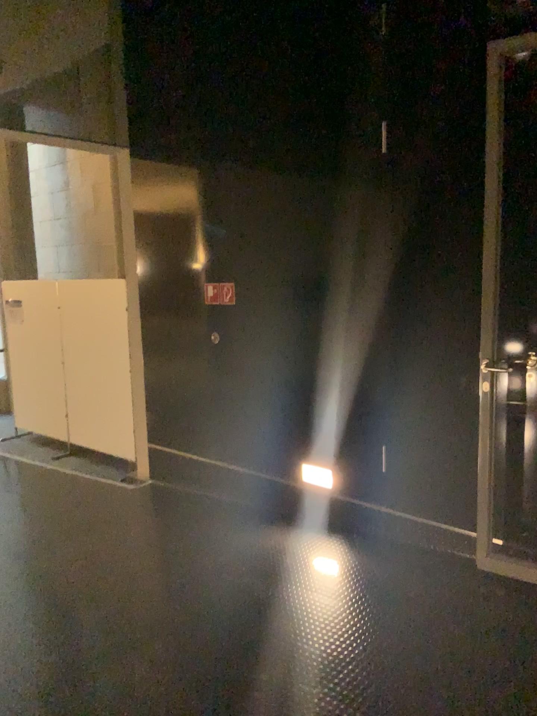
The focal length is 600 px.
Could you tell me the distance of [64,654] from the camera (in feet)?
8.71

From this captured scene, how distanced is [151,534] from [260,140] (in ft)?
8.79

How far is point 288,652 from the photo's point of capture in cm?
257

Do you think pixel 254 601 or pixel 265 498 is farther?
pixel 265 498

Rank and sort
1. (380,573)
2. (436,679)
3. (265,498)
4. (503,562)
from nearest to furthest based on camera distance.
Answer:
(436,679), (503,562), (380,573), (265,498)

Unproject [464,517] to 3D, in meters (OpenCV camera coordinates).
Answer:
(1.09, 0.93, 3.31)

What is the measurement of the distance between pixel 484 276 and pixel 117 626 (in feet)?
7.87

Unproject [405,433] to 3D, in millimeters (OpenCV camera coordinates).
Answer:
(807, 487, 3484)

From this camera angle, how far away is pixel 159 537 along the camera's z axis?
3.88 m

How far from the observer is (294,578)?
3.24m

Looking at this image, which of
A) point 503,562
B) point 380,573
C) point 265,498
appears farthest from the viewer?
point 265,498

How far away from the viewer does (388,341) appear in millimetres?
3461

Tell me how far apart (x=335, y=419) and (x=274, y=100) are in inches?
81.3

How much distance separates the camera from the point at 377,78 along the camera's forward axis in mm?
3346

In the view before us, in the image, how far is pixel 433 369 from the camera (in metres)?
3.30

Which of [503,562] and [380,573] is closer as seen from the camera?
[503,562]

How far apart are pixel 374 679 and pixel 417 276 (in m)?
1.98

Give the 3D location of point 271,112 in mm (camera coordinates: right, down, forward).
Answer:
(25, -1528, 3828)

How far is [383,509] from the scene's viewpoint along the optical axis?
11.9ft

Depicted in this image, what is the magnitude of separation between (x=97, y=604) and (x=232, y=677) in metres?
0.98

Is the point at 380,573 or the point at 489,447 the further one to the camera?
the point at 380,573

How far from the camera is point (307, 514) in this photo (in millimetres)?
3986

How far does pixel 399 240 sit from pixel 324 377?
0.99 meters
